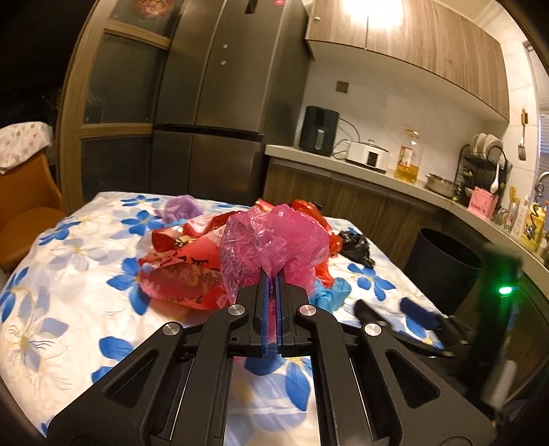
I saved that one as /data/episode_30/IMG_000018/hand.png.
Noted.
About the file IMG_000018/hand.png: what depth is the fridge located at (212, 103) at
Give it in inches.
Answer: 34.2 inches.
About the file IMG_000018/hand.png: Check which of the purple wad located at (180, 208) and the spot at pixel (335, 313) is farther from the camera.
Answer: The purple wad located at (180, 208).
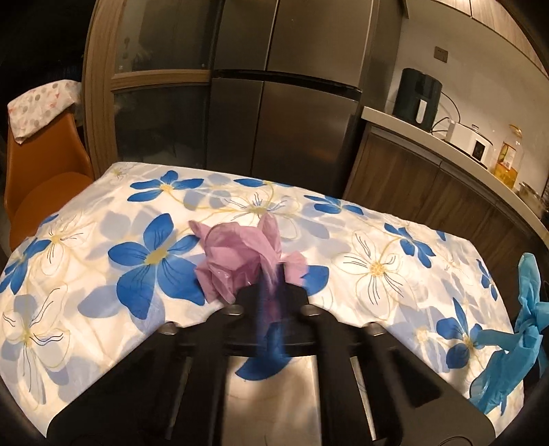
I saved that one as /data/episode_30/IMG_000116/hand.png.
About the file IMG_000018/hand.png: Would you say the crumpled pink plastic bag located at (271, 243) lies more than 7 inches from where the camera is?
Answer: No.
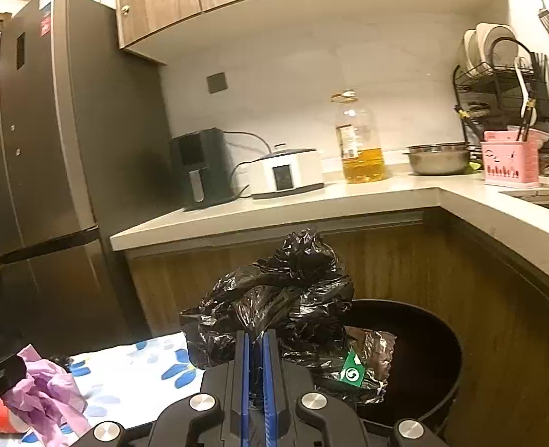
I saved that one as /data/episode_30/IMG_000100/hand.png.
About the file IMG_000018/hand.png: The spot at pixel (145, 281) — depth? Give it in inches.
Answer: 6.9 inches.
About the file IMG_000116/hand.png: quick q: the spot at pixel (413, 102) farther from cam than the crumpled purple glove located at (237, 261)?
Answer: Yes.
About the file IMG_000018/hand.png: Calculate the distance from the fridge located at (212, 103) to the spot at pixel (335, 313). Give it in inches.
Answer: 39.0 inches.
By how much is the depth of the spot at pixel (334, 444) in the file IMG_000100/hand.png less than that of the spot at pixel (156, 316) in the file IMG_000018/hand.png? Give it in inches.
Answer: 4.5 inches.
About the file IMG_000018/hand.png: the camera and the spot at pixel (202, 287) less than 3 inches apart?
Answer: No.
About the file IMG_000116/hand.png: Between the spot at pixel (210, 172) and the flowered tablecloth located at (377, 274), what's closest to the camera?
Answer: The flowered tablecloth located at (377, 274).
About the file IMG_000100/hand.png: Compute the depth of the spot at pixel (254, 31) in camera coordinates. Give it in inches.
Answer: 46.9 inches.
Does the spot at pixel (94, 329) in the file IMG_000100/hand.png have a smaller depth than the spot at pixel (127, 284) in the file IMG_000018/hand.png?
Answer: No.
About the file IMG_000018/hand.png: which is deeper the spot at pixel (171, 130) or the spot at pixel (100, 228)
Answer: The spot at pixel (171, 130).
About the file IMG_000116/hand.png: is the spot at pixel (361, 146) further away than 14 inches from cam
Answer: Yes.
